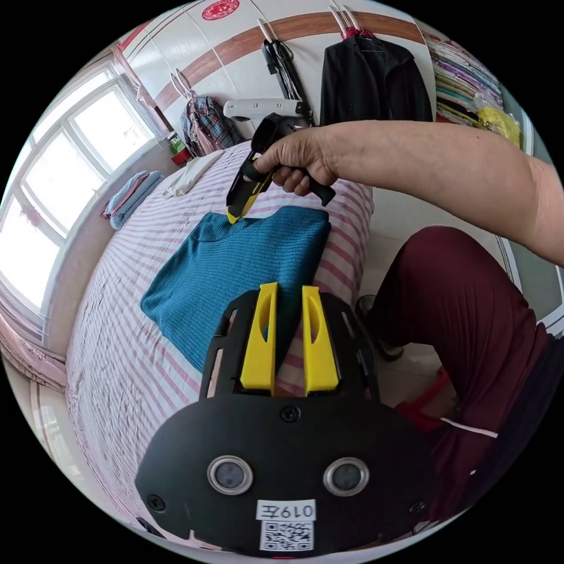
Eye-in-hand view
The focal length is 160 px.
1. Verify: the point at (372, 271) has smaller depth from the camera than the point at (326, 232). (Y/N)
N.
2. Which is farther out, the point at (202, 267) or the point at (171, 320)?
The point at (202, 267).
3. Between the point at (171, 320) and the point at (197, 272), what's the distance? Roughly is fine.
Around 11 cm.
